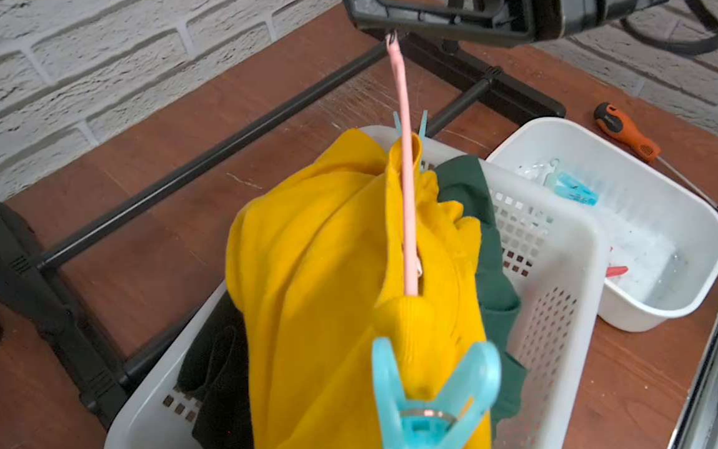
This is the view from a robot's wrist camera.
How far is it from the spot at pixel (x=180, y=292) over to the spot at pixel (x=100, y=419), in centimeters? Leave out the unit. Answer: 12.8
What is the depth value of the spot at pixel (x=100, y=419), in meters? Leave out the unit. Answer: 0.373
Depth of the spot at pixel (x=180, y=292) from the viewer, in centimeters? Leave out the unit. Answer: 46.6
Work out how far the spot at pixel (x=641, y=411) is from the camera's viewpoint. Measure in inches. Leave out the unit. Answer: 14.1
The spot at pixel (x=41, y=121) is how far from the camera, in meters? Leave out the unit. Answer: 0.572
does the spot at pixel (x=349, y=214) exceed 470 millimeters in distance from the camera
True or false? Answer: False.
